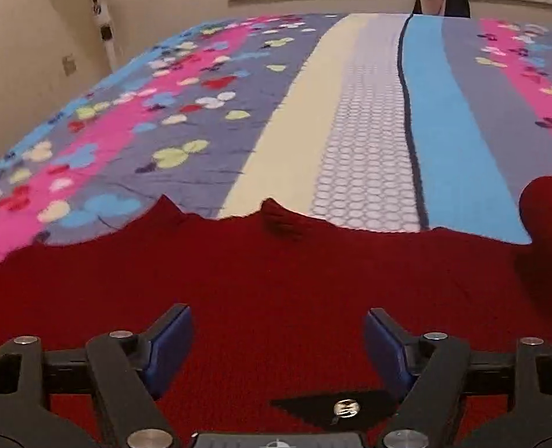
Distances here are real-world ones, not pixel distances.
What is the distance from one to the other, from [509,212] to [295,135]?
28.9cm

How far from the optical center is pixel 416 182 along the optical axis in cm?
43.9

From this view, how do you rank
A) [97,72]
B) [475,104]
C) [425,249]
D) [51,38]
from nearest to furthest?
1. [425,249]
2. [475,104]
3. [51,38]
4. [97,72]

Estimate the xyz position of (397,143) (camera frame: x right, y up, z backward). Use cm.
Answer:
(14.9, 9.8, -51.6)

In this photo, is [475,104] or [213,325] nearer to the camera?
[213,325]

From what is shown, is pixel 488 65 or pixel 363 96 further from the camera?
pixel 488 65

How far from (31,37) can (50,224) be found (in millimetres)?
1566

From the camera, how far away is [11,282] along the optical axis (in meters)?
0.330

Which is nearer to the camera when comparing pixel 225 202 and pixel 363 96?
pixel 225 202

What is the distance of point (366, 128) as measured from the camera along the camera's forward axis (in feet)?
1.826

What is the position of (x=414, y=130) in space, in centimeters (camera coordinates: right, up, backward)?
(18.2, 12.2, -54.4)

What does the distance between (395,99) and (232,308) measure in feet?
1.567

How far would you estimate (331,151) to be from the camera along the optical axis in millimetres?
512

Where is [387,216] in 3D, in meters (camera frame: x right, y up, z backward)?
(0.103, 0.007, -0.398)

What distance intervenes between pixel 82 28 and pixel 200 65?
1287mm

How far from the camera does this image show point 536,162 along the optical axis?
1.501 feet

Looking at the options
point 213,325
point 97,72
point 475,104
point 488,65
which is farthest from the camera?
point 97,72

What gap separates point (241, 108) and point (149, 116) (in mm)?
155

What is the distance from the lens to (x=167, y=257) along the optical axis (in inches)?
13.63

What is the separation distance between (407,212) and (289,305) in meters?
0.168

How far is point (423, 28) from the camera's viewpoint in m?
1.063

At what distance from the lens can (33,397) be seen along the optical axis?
6.5 cm

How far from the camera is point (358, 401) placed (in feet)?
0.756
